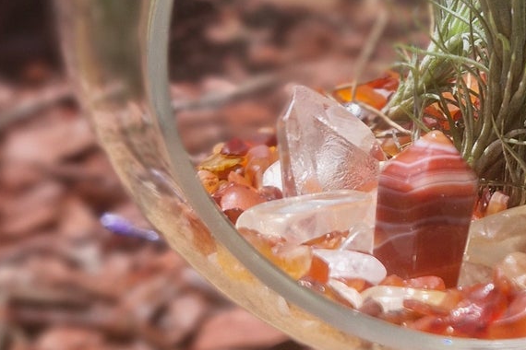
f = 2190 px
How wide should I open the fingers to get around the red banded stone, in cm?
That'd be about 1.3 cm.

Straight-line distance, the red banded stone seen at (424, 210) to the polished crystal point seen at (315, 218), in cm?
The distance is about 2.1 cm.

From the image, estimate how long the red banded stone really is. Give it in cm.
Roughly 1.9 cm at its longest.

